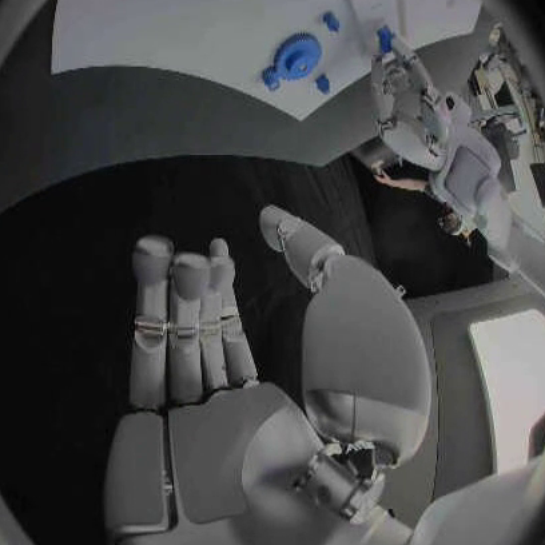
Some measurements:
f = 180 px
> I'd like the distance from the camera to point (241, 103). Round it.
Looks like 0.22 m.
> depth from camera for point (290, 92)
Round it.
That's 0.24 m.
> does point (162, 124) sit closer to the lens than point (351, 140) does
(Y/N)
Y
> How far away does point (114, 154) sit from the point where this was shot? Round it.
The camera is 0.17 m from point (114, 154).
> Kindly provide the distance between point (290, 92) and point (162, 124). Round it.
Approximately 0.20 m.
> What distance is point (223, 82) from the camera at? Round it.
Estimated at 0.17 m.
